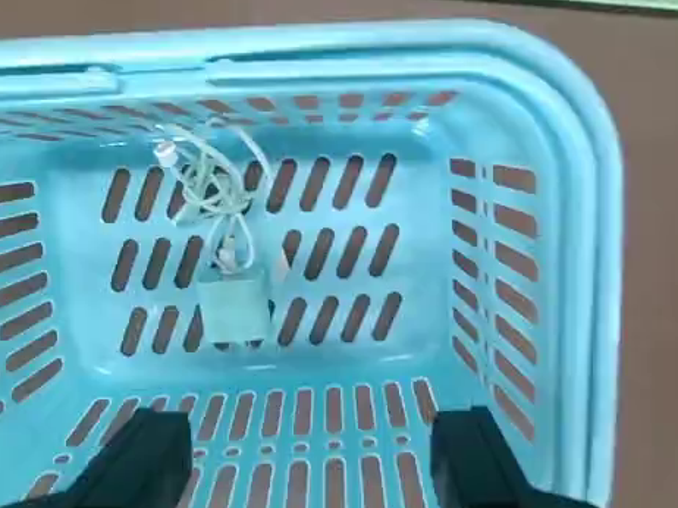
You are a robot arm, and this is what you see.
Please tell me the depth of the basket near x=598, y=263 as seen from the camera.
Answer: 206mm
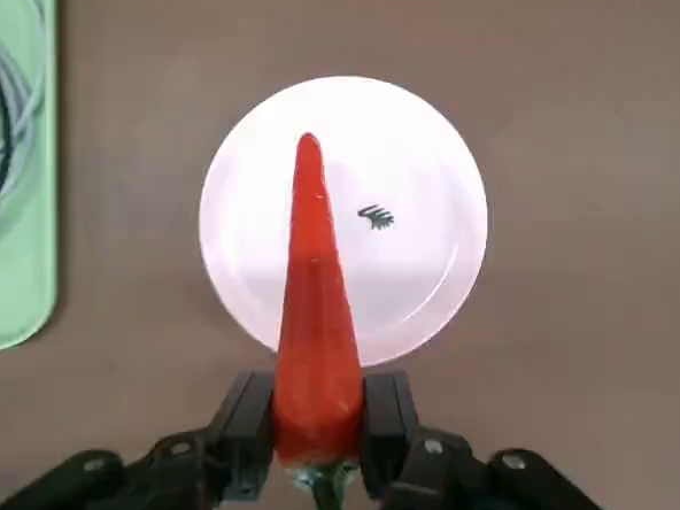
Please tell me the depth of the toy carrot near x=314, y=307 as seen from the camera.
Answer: 142mm
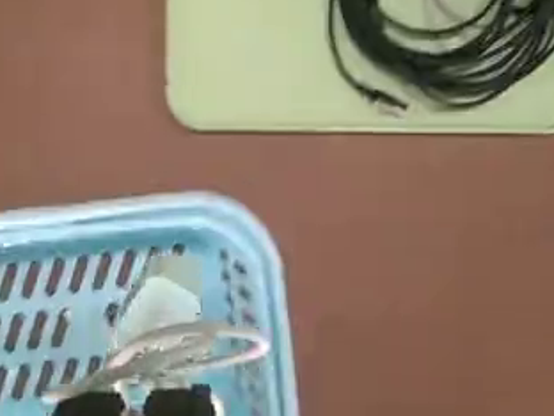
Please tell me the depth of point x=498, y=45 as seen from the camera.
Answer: 641mm
